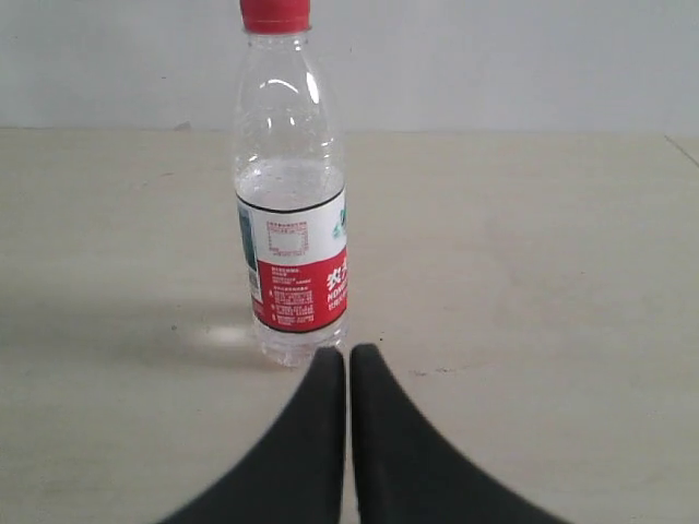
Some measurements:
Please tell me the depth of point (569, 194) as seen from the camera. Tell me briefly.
Close to 54.0 cm.
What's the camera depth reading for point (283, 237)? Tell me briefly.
Maybe 28.4 cm.
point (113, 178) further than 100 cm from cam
no
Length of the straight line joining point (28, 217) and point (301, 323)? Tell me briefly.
Best guess: 34.1 cm.
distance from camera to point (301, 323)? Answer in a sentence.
I'd estimate 32.4 cm.
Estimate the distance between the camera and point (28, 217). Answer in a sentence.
It's roughly 51.4 cm from the lens.
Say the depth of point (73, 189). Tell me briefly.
Roughly 56.3 cm.
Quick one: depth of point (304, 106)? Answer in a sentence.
The camera is 27.0 cm from point (304, 106).
